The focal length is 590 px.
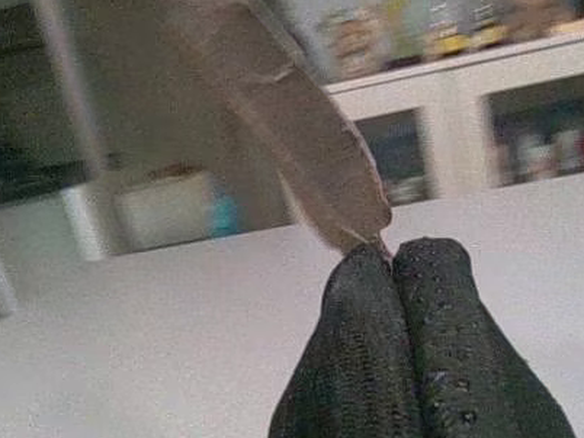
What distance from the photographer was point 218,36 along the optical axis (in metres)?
0.107

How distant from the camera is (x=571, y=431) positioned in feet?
0.203

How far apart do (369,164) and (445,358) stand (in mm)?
53

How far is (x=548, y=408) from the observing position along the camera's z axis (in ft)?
0.207

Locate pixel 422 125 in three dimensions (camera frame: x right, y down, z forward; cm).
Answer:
(24.7, -17.7, 111.0)

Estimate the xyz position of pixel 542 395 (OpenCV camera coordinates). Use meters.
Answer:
(0.029, 0.020, 0.065)

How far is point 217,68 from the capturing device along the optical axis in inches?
4.27

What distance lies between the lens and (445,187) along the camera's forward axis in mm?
1131

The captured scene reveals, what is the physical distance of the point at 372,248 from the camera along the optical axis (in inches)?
3.92

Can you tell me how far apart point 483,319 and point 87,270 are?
93.9 centimetres

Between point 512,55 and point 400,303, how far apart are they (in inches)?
43.05

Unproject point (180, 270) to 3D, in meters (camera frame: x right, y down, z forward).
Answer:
(-0.149, 0.071, 0.817)

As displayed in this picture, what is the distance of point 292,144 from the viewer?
4.32 inches

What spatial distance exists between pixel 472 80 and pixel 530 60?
110 millimetres

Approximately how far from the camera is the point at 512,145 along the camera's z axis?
3.690 feet

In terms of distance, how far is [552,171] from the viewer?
3.687 feet

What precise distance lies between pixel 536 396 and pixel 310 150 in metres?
0.061

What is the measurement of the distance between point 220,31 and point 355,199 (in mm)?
38
